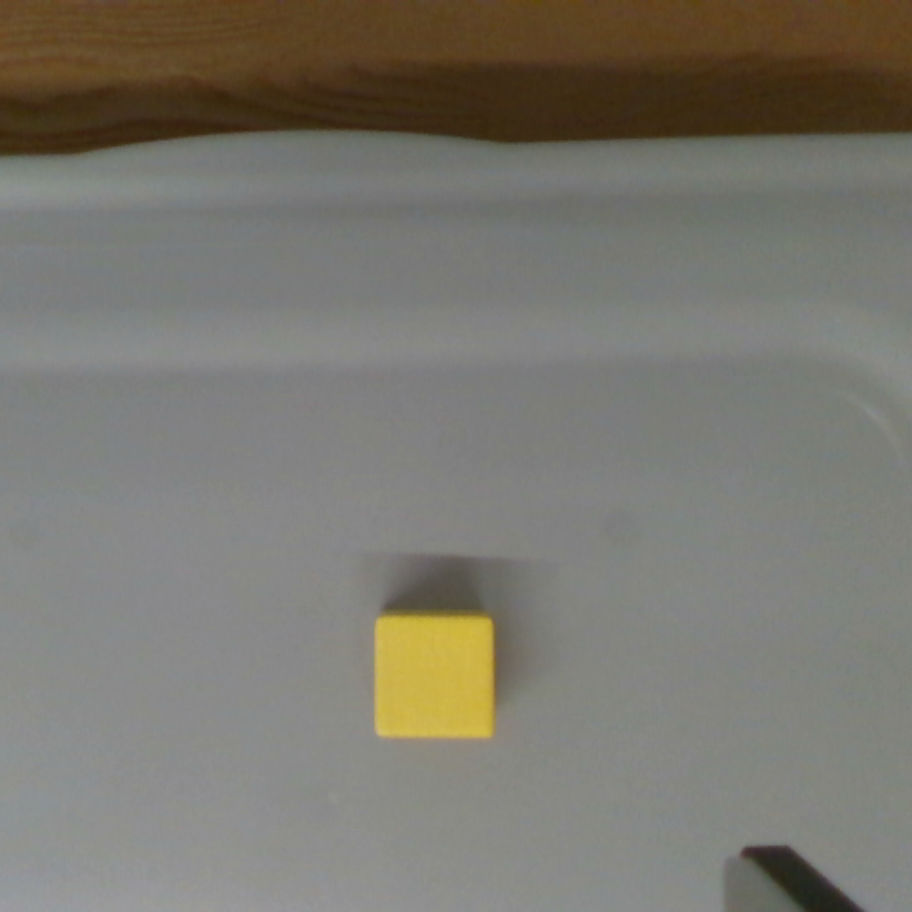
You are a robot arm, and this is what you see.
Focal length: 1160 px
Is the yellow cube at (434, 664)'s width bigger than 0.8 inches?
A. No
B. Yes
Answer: B. Yes
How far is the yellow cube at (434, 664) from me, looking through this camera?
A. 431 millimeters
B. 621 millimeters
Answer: A. 431 millimeters
